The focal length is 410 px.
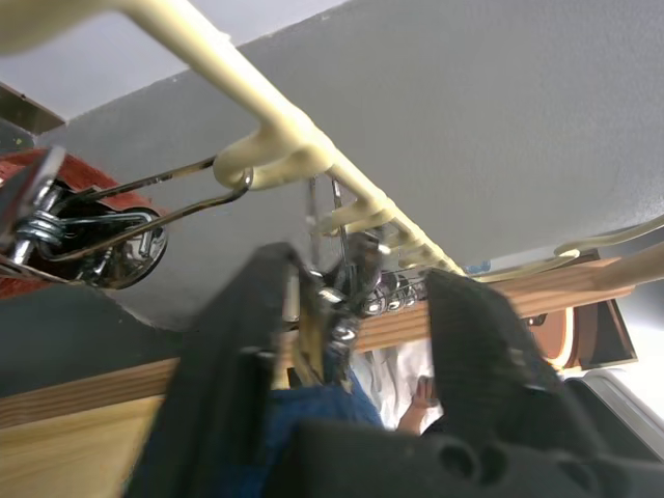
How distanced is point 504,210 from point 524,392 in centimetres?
57.7

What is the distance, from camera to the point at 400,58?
22.54 inches

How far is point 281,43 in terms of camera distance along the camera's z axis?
24.15 inches

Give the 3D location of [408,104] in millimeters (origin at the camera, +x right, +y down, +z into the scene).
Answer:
(108, -206, 580)

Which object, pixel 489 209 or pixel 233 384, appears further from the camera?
pixel 489 209

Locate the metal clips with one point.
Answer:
(330, 300)

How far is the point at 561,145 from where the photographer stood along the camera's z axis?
21.71 inches

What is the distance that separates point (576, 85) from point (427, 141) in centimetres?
19.9

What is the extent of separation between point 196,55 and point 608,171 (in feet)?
2.04

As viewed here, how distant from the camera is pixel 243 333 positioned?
69 millimetres

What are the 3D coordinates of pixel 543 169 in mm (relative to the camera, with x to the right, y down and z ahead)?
(294, -111, 567)

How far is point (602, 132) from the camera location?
530mm

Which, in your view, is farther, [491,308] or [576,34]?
[576,34]

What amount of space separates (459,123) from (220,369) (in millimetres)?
581

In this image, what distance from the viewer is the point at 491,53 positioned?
0.54 m

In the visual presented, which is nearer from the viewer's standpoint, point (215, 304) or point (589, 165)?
point (215, 304)

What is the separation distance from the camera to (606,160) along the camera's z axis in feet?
1.77

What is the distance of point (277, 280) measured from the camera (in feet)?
0.28
